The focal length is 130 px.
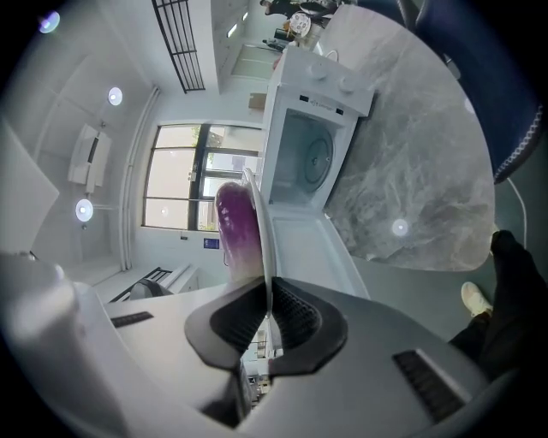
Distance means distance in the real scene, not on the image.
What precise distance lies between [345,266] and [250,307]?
29.5 centimetres

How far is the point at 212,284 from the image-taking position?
3.50 meters

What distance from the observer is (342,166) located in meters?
0.38

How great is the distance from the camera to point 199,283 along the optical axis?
341.1 centimetres

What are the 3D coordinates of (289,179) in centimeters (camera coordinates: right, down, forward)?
(7.9, -19.1, 61.2)

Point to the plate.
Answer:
(259, 223)

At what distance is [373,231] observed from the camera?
0.875 ft

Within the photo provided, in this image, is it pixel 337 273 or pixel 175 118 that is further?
pixel 175 118

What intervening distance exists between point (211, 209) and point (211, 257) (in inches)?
55.87

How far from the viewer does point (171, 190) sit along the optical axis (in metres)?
3.25

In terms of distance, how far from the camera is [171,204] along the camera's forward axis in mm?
3258

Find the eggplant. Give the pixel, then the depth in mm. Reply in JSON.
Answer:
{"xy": [234, 223], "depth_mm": 111}

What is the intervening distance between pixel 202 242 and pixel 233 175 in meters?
2.13

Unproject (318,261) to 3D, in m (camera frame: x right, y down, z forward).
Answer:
(0.108, 0.105, 0.296)

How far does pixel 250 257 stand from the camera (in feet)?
0.36

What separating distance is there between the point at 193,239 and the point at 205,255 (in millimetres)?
597

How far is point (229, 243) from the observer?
0.11m

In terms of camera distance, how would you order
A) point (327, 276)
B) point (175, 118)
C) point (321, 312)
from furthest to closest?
point (175, 118)
point (327, 276)
point (321, 312)
